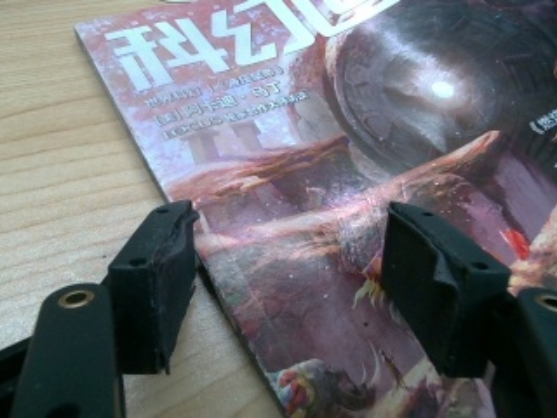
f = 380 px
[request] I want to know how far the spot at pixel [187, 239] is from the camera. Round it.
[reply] 9 centimeters
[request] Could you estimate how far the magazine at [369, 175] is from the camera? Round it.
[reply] 13 centimeters
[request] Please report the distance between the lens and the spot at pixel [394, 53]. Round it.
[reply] 17 centimeters
